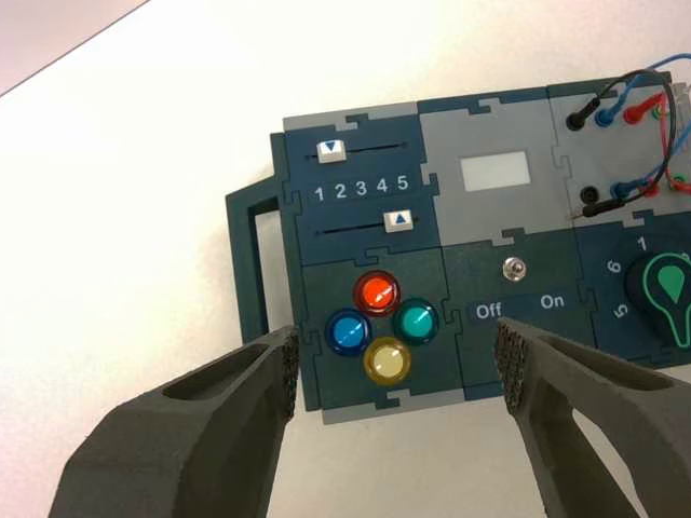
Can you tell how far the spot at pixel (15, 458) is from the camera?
39.9 centimeters

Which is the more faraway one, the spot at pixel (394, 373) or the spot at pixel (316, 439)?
the spot at pixel (316, 439)

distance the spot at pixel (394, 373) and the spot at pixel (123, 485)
25.4 centimeters

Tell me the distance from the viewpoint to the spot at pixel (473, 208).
33.2 centimeters

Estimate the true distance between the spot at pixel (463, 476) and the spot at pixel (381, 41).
40.0 centimeters

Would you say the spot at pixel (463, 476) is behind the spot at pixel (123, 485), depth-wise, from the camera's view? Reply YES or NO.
YES

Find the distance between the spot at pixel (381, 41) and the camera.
43.8 centimeters

